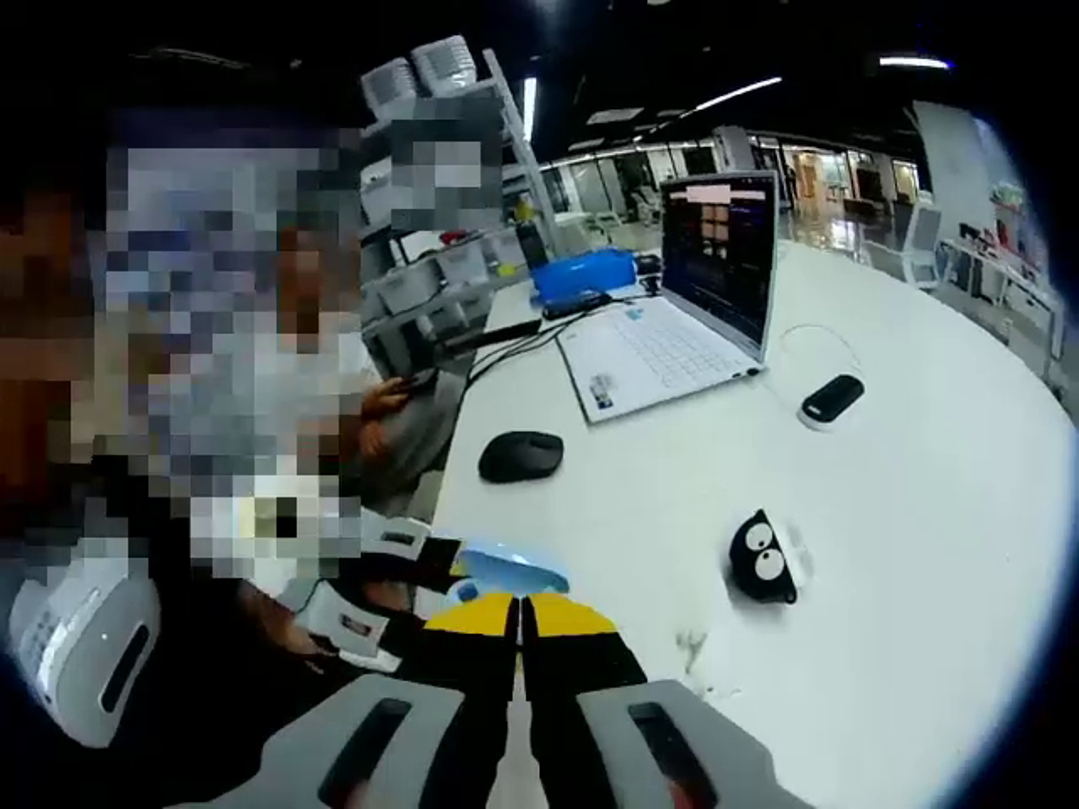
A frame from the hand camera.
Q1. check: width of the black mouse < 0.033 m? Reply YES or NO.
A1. NO.

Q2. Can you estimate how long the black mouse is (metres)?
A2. 0.093

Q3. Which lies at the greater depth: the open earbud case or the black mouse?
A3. black mouse

